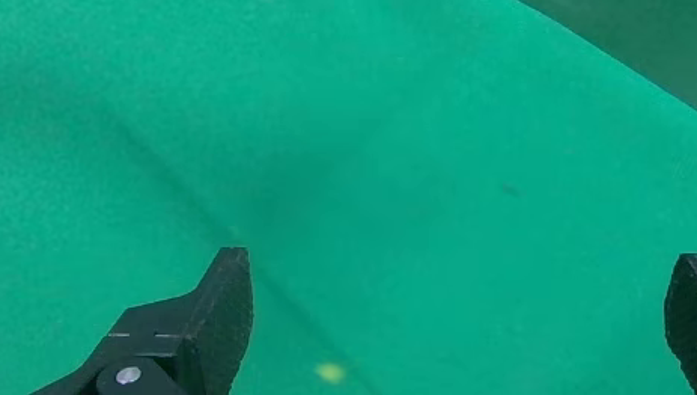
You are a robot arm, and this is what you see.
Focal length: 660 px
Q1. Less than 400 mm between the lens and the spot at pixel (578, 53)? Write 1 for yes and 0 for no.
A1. 0

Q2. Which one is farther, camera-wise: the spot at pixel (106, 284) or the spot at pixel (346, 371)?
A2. spot at pixel (106, 284)

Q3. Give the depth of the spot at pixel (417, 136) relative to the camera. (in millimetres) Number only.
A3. 585

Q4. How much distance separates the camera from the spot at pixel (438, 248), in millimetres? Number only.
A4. 537

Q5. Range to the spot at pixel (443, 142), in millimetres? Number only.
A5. 574

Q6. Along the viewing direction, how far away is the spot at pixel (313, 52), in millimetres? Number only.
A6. 661

